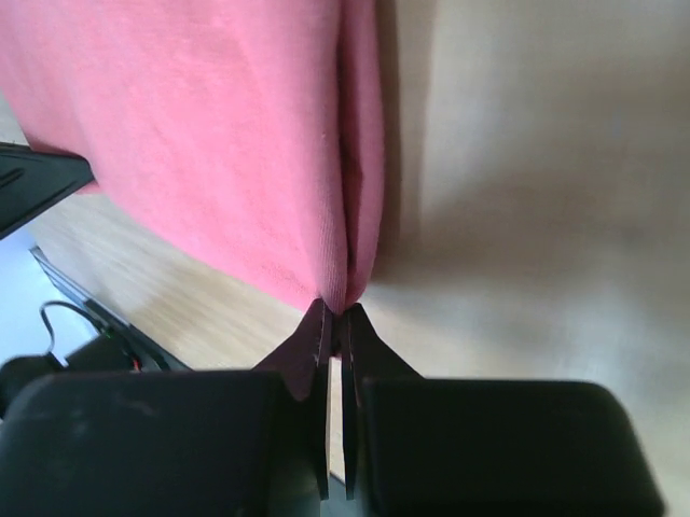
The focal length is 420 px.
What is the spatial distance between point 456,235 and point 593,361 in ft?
0.16

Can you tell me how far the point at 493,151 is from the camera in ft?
0.32

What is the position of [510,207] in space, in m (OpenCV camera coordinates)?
(0.040, -0.012, 0.103)

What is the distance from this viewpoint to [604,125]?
80 millimetres

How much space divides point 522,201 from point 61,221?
47.7 centimetres

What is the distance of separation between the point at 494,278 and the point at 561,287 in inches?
0.69

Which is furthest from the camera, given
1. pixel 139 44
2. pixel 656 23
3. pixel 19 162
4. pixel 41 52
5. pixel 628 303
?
pixel 19 162

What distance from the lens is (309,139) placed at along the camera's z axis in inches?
4.63

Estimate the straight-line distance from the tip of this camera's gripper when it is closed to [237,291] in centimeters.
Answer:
10.6

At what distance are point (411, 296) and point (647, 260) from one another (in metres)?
0.07

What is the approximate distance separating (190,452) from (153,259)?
303 mm

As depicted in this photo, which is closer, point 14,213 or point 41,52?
point 41,52

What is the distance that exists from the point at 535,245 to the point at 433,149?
3.5 cm

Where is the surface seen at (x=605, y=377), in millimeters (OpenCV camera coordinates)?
(69, 32, 111)

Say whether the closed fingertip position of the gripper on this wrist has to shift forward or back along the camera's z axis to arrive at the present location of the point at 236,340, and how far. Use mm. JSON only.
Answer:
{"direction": "forward", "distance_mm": 136}

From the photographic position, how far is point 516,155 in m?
0.10

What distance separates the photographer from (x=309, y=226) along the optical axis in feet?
0.43

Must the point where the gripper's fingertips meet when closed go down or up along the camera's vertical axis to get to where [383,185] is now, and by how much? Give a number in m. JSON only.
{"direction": "up", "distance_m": 0.039}

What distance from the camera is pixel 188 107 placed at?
157 mm

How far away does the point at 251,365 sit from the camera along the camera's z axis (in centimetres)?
29.3

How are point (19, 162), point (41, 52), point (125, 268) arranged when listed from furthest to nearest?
point (125, 268), point (19, 162), point (41, 52)

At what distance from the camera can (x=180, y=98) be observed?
0.516 feet

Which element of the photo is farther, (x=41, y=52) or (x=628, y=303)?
(x=41, y=52)

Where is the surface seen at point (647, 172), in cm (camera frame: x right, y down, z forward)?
(5.8, -1.6, 8.0)

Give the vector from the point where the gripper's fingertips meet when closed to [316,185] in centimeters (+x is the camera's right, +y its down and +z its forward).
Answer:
(-0.6, -3.9, -2.5)

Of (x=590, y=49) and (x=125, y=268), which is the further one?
(x=125, y=268)

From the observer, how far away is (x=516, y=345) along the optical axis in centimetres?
12.5
